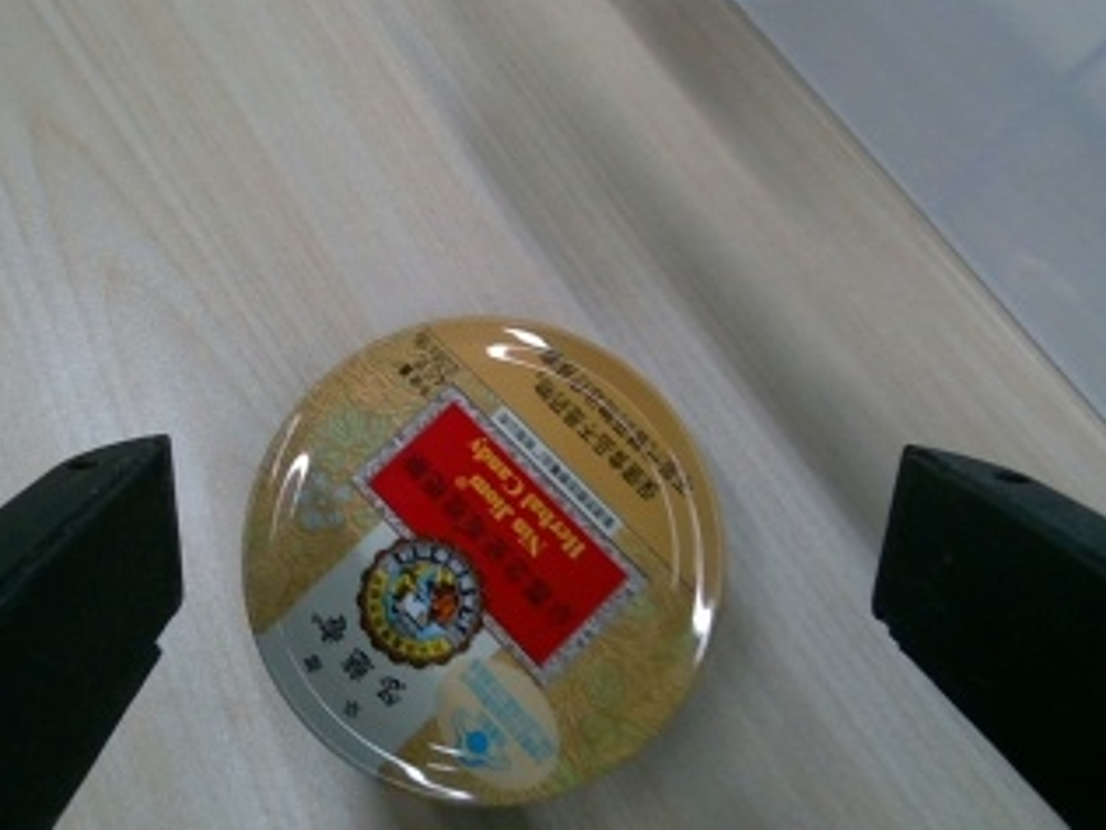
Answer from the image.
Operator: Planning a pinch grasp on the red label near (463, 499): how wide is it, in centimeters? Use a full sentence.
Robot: The real-world width of the red label near (463, 499) is close to 1.4 centimeters.
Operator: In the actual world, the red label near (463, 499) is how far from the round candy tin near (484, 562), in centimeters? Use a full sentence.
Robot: In the real scene, the red label near (463, 499) and the round candy tin near (484, 562) are separated by 1.0 centimeters, point to point.
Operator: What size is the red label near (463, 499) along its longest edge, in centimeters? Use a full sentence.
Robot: The real-world length of the red label near (463, 499) comes to approximately 3.6 centimeters.
